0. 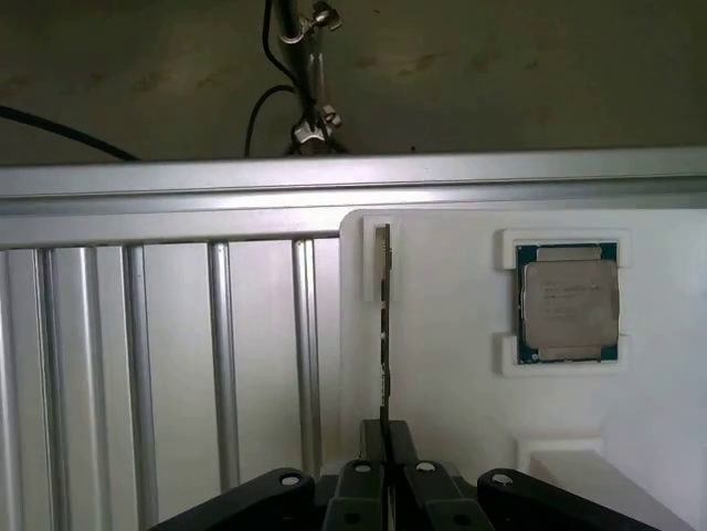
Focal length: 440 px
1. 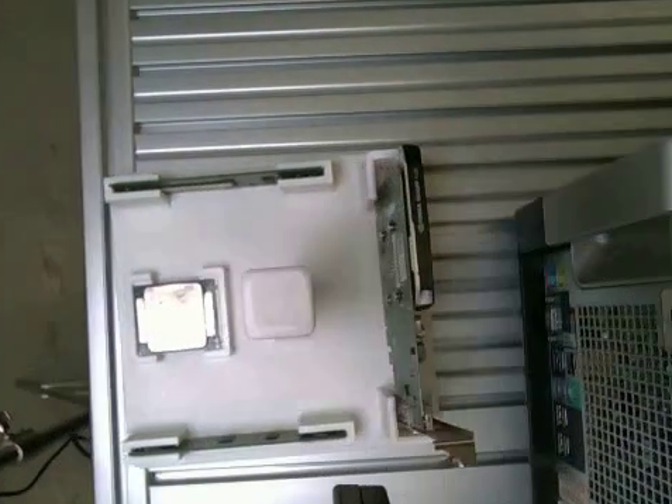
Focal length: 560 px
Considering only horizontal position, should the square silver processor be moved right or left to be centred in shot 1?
Right
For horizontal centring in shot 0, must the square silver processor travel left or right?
Left
